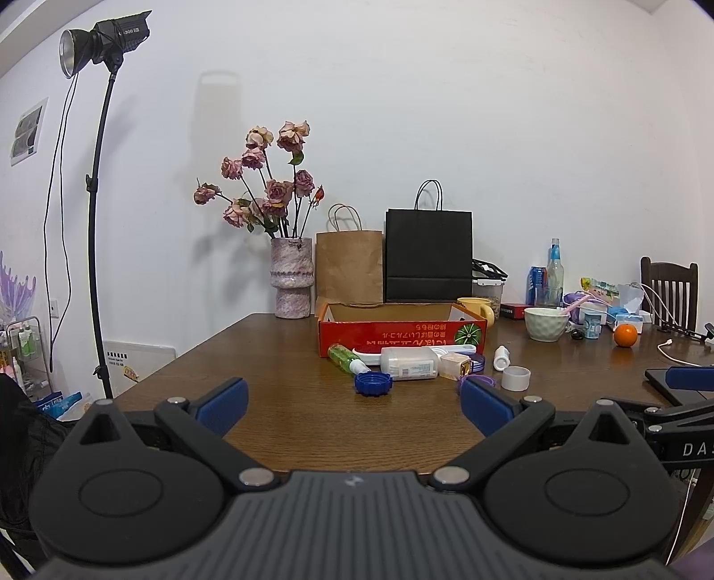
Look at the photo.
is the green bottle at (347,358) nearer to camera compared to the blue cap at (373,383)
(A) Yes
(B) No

B

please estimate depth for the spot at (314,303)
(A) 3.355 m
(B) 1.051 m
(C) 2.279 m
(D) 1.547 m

B

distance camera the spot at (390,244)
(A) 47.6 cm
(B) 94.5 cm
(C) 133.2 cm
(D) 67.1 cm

B

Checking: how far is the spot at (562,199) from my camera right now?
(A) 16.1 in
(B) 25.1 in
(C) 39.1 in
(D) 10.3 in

C

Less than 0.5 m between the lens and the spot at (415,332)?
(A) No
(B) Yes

A

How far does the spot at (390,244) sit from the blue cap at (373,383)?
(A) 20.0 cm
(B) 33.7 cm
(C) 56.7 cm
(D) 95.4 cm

C

